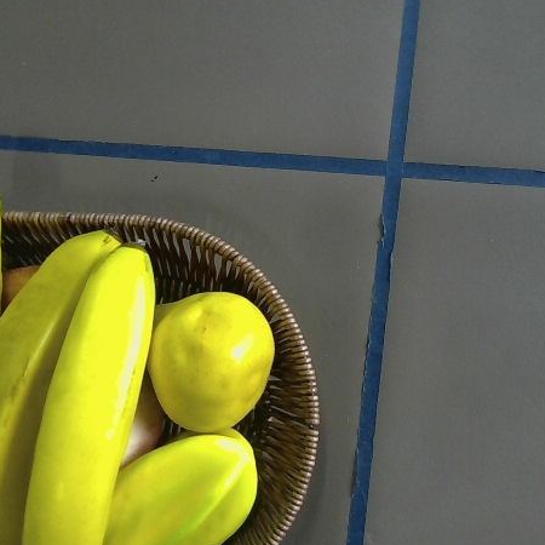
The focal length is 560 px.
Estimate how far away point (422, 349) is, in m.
0.346
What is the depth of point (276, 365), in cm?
33.2
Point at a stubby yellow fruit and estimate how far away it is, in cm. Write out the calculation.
Location: (211, 359)
Endpoints: (211, 292), (211, 432)
Size in pixels = 432 - 292 = 140 px
Actual size: about 7.5 cm
Distance from the camera = focal length * actual size / size in pixels = 560 * 7.5 / 140 = 30.0 cm
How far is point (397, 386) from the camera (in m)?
0.347
